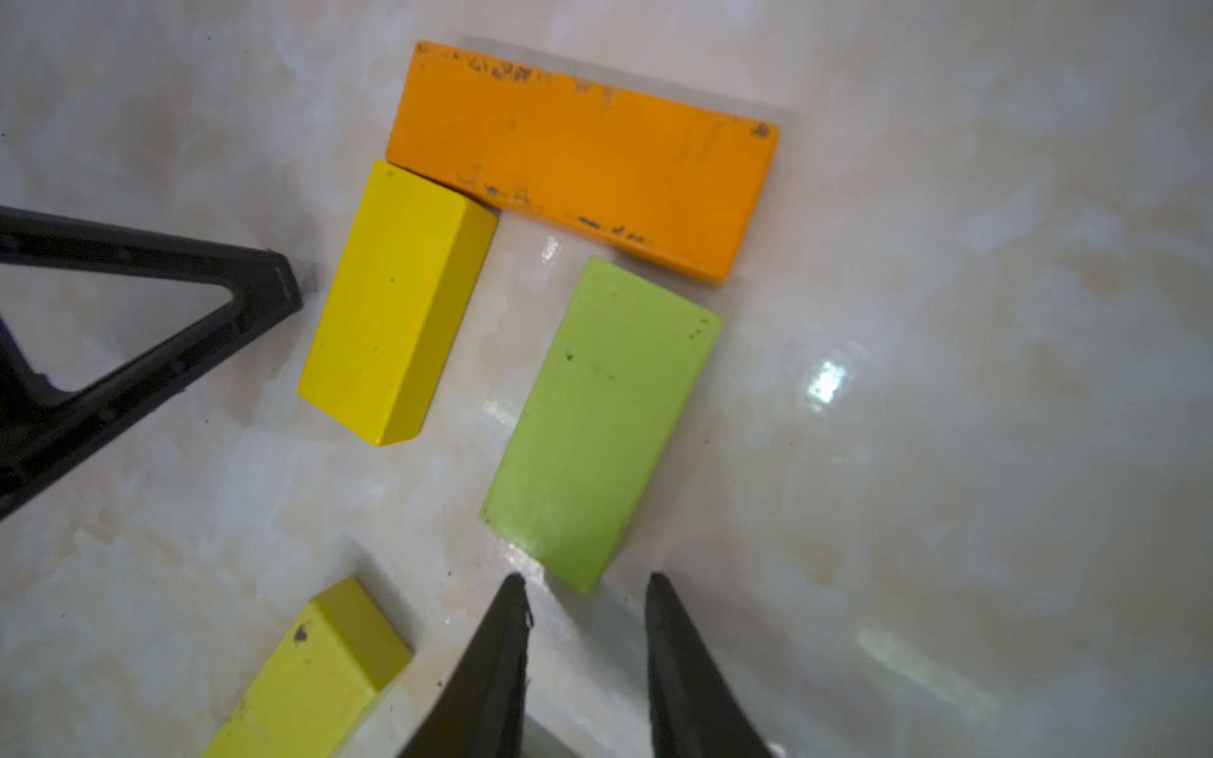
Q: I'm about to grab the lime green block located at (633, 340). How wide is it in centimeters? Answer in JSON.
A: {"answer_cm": 2.9}
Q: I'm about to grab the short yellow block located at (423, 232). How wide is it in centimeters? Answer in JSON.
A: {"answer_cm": 3.2}
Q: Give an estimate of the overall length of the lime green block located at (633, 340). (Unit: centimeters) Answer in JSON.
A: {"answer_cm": 5.9}
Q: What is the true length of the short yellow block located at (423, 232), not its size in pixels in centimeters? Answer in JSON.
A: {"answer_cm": 6.0}
